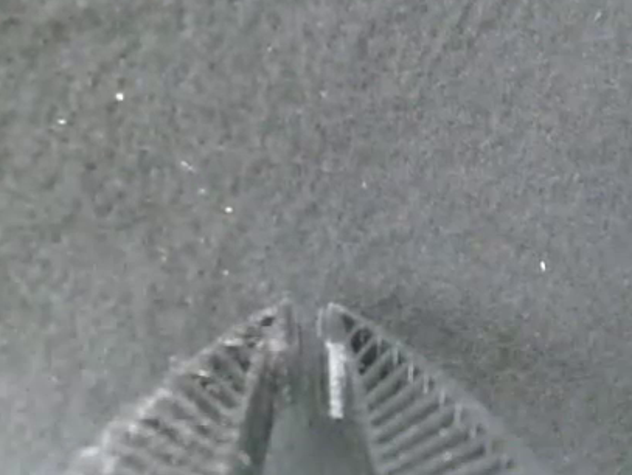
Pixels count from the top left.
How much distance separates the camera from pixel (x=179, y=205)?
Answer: ~0.132 meters.
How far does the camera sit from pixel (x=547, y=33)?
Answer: ~0.135 meters.
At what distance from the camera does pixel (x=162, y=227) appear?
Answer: ~0.132 meters.
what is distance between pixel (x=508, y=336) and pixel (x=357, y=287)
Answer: ~0.031 meters.
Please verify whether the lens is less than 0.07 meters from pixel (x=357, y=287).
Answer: Nope.
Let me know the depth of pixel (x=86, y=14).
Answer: ~0.132 meters.
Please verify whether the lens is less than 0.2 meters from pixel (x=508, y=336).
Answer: Yep.
